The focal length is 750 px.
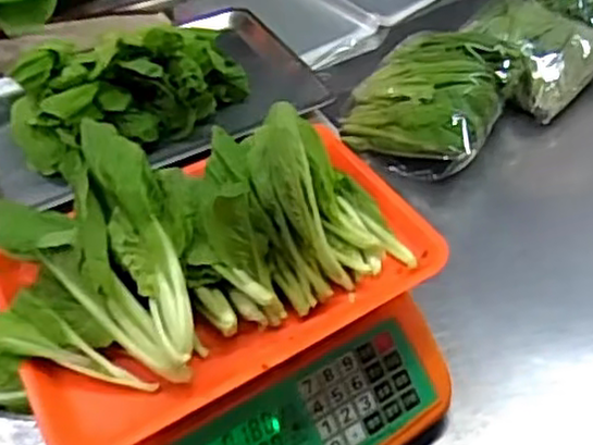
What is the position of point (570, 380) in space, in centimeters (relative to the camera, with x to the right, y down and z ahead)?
(23.3, 13.5, 63.5)

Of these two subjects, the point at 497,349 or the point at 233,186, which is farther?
the point at 497,349

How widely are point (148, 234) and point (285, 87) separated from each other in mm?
303

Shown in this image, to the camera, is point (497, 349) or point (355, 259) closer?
point (355, 259)

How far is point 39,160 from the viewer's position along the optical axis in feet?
2.435

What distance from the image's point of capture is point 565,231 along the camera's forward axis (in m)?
0.746

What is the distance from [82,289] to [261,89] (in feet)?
1.089

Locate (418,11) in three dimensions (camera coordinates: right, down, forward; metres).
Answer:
(0.174, -0.305, 1.059)

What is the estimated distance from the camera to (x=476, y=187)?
0.821 meters

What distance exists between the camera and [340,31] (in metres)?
1.059

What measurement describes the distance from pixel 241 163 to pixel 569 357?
1.085 ft

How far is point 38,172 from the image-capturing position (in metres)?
0.744

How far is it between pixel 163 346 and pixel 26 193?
26.4 centimetres

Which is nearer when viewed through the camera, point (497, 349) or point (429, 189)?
point (497, 349)

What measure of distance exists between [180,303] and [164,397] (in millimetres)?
62

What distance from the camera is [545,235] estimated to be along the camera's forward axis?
2.453 ft

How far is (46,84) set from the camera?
718mm

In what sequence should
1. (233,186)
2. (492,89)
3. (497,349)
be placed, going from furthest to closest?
(492,89)
(497,349)
(233,186)

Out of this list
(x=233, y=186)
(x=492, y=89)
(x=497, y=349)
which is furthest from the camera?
(x=492, y=89)

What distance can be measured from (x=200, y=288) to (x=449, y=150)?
329mm

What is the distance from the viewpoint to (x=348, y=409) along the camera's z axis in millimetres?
588

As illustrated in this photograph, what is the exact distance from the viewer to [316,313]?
0.576m

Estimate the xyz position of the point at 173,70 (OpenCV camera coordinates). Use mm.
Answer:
(-114, -145, 735)
